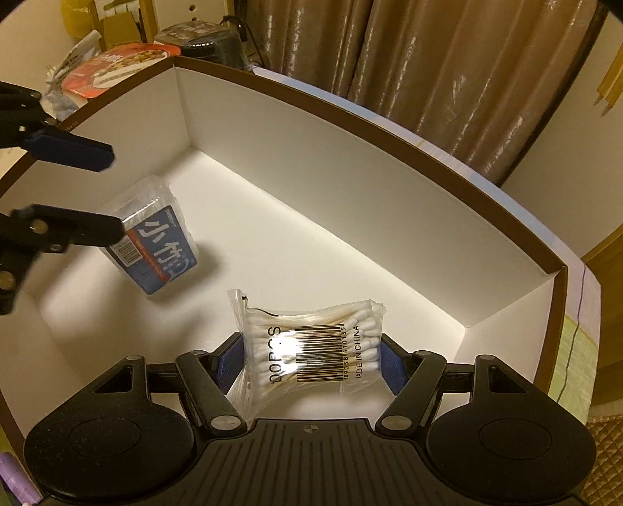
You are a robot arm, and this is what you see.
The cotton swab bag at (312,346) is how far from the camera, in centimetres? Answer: Approximately 12.5 centimetres.
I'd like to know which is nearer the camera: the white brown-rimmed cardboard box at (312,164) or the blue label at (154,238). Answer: That's the blue label.
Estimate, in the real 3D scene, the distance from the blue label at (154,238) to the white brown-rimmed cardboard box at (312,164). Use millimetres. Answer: Straight line: 118 millimetres.
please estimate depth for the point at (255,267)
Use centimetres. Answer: It's 22.7 centimetres away.
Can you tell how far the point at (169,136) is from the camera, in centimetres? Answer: Somewhere near 24.7 centimetres.
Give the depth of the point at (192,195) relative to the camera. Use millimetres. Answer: Looks like 254 millimetres.
